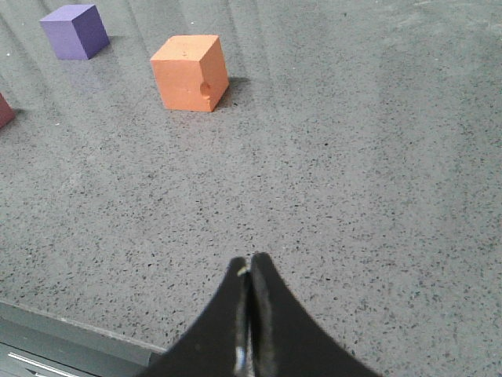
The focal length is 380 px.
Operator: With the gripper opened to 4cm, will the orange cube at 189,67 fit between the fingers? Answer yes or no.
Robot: no
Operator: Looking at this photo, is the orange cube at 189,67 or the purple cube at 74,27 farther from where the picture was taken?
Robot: the purple cube
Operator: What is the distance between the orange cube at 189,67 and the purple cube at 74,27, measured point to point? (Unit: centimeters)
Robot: approximately 27.5cm
